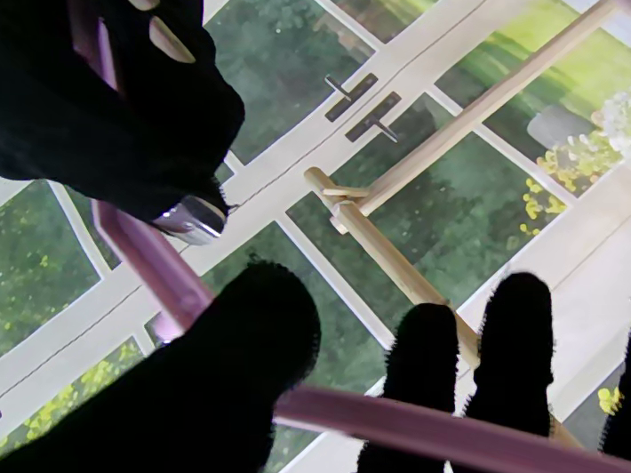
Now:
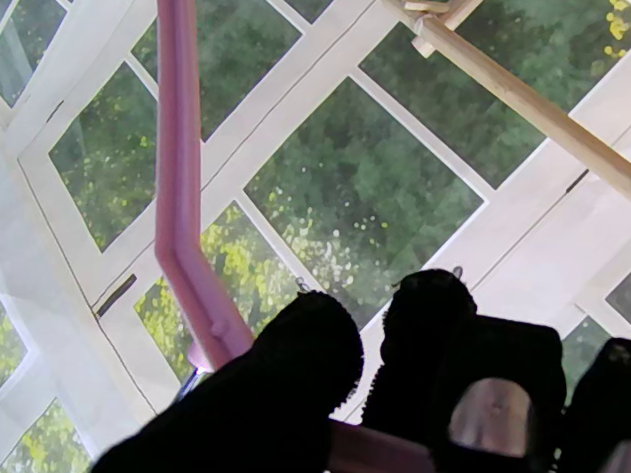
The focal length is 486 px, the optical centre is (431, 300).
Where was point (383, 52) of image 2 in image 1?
[311, 202]
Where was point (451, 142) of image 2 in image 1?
[369, 299]
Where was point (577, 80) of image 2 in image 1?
[493, 252]
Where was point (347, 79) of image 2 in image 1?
[272, 224]
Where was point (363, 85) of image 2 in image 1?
[287, 232]
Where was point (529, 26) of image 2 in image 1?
[452, 196]
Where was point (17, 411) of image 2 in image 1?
out of view
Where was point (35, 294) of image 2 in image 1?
out of view
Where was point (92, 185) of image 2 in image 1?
out of view
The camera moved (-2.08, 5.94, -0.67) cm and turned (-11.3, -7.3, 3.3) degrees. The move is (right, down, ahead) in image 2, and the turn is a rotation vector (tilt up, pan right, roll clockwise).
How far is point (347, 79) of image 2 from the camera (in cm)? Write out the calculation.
Same point in image 1: (272, 224)
Lens distortion: small
Without the rotation = (272, 224) rotated by (11.3, 7.3, -3.3) degrees = (325, 134)
Shift in y = 134 - 79 = 55 px
Pixels from centre = 134 - 300 = -166 px
Depth = (focal length × move down - pixels from centre × move ahead) / shift = (486 × 5.94 - (-166) × (-0.67)) / 55 = (2886.84 - 111.22) / 55 = 2775.62 / 55 = 50.5 cm
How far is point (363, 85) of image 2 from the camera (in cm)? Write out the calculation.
Same point in image 1: (287, 232)
Lens distortion: small
Without the rotation = (287, 232) rotated by (11.3, 7.3, -3.3) degrees = (341, 141)
Shift in y = 141 - 85 = 56 px
Pixels from centre = 141 - 300 = -159 px
Depth = (focal length × move down - pixels from centre × move ahead) / shift = (486 × 5.94 - (-159) × (-0.67)) / 56 = (2886.84 - 106.53) / 56 = 2780.31 / 56 = 49.6 cm
